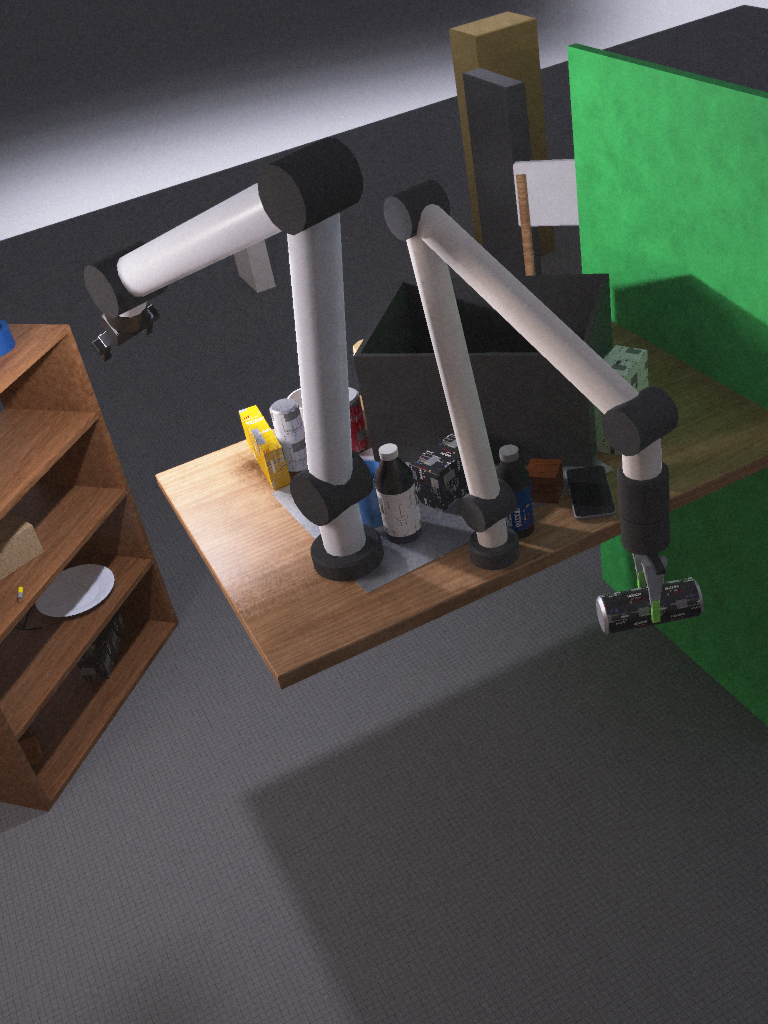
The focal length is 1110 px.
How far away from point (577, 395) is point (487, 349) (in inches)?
14.71

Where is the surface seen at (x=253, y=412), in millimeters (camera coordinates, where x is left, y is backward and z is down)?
(248, -2105, -189)

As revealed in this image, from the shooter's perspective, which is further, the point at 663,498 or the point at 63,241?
the point at 63,241

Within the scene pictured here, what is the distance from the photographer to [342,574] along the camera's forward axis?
69.29 inches

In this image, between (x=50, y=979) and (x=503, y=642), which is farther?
(x=503, y=642)

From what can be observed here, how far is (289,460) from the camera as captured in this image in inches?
80.35

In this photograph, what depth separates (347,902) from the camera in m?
2.210

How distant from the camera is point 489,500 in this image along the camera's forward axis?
1675mm

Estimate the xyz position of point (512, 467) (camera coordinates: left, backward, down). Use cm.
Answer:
(-20.0, -171.9, -6.9)

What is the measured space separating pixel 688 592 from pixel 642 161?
933 millimetres

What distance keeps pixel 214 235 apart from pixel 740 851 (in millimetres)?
1537

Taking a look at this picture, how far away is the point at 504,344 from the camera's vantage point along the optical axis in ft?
7.052

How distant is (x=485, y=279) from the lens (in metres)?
1.405

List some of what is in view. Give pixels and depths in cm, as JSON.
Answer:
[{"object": "can", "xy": [639, 606], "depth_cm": 146.5}]

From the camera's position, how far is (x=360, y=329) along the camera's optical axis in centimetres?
425.6

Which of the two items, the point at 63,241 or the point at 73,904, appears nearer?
the point at 73,904

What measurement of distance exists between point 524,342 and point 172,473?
0.724m

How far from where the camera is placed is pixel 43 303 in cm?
500.0
